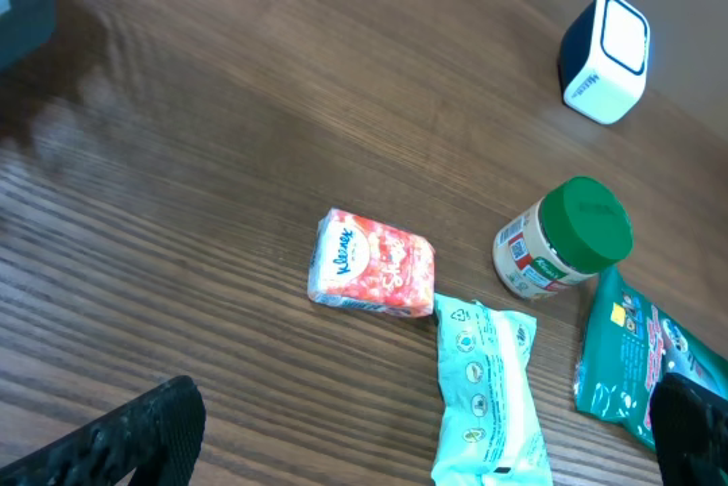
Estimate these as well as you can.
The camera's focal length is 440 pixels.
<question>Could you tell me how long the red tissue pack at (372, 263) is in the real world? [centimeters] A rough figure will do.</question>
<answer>7 cm</answer>
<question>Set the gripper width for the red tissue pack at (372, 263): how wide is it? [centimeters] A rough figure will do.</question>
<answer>5 cm</answer>
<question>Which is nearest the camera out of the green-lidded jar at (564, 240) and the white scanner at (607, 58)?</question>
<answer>the green-lidded jar</answer>
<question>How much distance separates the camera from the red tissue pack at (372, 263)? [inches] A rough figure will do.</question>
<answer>10 in</answer>
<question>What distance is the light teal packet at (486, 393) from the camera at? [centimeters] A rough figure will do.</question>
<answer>25 cm</answer>
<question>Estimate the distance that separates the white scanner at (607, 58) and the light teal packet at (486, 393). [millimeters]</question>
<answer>410 mm</answer>
